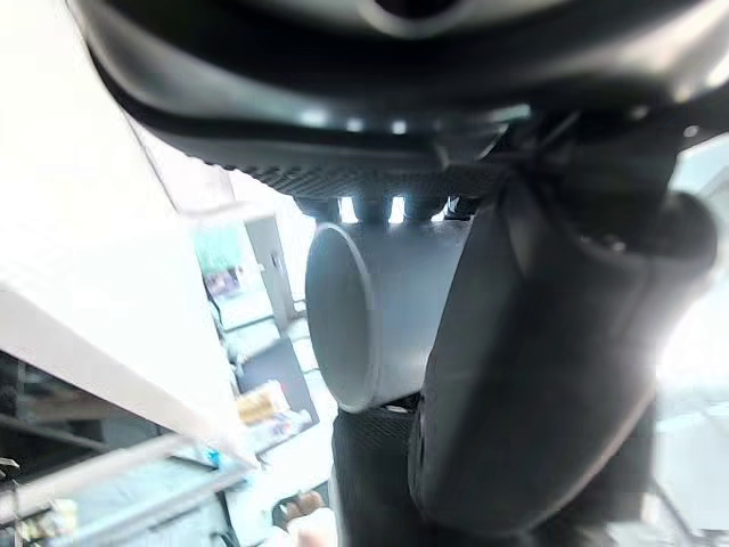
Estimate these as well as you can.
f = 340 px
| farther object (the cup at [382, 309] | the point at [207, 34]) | The cup at [382, 309]. |
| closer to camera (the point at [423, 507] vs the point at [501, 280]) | The point at [501, 280]. |
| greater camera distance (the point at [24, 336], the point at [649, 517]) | The point at [24, 336]. |
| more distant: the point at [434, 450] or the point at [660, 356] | The point at [434, 450]. |
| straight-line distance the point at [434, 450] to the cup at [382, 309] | 3.3 cm. |
